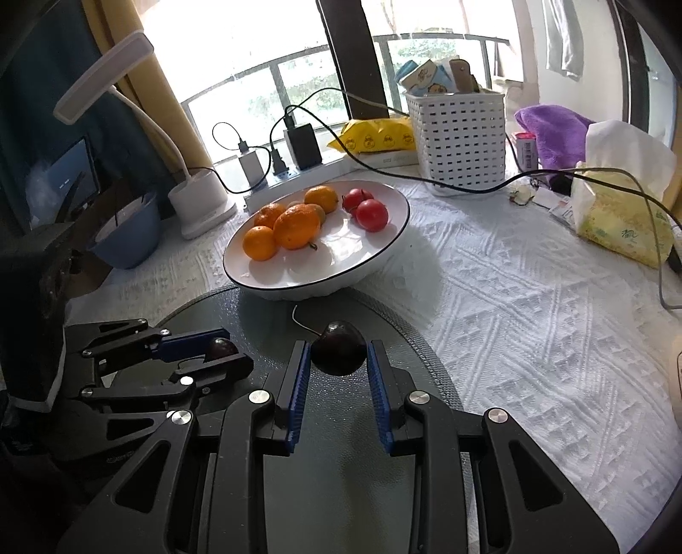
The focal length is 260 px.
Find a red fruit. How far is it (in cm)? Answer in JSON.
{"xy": [370, 214], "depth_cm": 22.6}
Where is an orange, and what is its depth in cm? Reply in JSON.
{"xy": [259, 245], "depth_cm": 23.4}
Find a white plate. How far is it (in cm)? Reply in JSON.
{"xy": [349, 252], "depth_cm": 22.5}
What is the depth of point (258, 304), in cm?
21.8
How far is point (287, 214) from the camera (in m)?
0.224
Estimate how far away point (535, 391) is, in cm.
10.7
